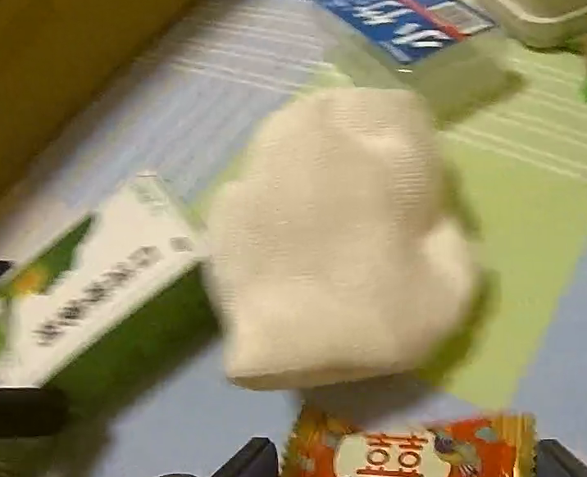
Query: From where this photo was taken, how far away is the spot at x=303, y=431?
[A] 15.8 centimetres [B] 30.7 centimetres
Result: A
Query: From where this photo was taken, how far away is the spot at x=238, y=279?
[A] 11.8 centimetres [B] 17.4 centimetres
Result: B
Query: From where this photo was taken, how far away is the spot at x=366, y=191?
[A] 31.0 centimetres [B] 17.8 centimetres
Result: B
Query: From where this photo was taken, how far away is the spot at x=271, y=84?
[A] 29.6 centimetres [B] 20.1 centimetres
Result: A
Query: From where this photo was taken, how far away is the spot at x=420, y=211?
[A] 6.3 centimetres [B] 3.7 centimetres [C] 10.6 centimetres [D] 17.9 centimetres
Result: D
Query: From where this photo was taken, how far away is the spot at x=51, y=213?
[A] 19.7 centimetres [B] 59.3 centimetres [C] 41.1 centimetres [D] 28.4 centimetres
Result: D
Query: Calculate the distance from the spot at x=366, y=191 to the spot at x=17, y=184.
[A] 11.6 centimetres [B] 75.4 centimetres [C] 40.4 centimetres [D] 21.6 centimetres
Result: D
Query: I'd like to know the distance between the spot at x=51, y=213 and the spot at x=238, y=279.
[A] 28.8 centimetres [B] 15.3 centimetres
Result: B
